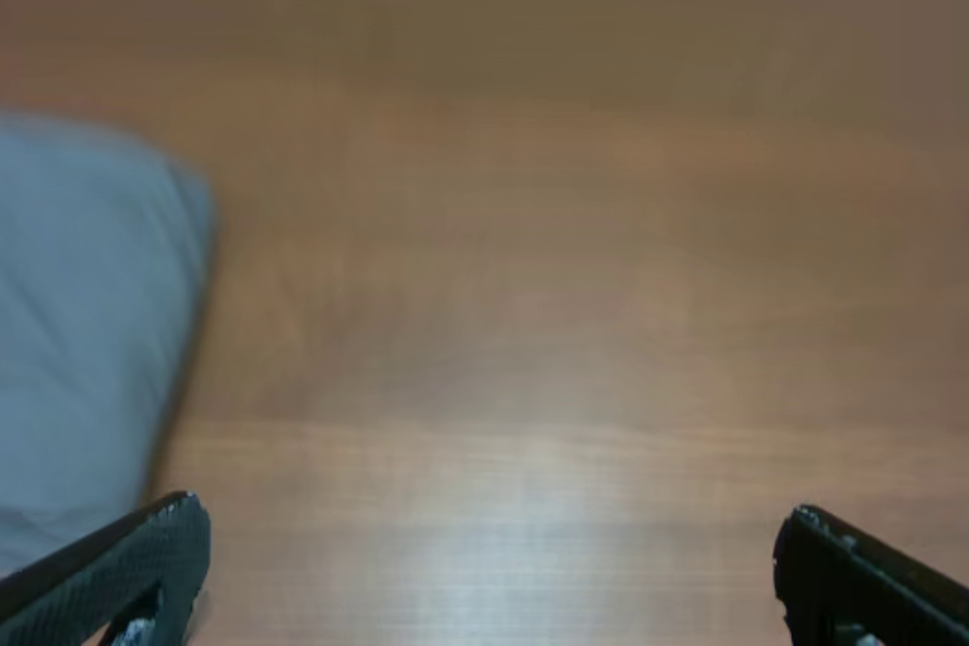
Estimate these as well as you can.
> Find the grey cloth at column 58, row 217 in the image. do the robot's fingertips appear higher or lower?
The robot's fingertips are lower in the image.
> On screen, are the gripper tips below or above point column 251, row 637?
The gripper tips appear above point column 251, row 637 in the image.
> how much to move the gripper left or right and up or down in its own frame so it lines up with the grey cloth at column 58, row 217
Move 0.271 m left and 0.035 m down.
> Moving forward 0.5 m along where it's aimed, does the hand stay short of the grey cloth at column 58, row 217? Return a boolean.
False
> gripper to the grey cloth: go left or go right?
My answer: left.
